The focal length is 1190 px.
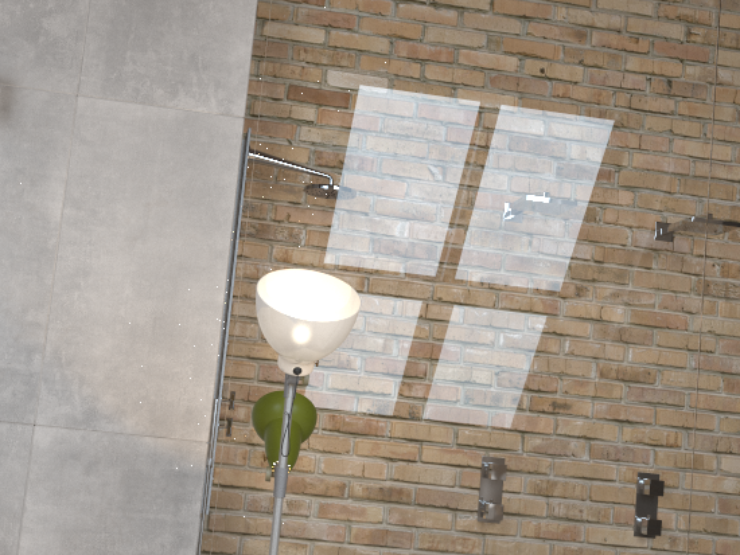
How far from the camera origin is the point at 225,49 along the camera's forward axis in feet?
13.6

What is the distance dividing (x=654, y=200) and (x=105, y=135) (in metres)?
1.82

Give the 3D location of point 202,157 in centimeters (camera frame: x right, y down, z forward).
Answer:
(-58, -41, 410)

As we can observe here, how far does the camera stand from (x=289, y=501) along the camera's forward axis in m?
3.40

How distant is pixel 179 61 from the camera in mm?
4118

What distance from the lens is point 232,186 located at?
4105 mm

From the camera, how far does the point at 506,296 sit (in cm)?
359

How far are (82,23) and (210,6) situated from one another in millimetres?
449

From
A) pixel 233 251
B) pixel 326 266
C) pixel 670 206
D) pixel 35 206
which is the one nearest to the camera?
pixel 326 266

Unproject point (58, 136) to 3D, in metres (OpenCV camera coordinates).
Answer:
(-1.06, -0.48, 4.01)

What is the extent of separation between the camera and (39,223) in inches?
156

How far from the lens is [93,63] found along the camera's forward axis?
406cm

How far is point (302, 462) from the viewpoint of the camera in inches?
134

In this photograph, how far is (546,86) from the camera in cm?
369

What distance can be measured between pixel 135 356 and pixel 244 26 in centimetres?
122

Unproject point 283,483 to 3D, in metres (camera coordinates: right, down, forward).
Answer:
(-0.22, 0.52, 3.03)

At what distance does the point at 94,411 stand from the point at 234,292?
0.80 m

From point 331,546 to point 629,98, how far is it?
164 cm

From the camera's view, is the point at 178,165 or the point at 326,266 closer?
the point at 326,266

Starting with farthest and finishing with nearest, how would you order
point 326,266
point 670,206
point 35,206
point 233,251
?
point 233,251
point 35,206
point 670,206
point 326,266

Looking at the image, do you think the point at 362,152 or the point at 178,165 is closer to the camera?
the point at 362,152

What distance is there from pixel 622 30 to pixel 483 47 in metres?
0.45

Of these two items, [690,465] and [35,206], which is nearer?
[690,465]
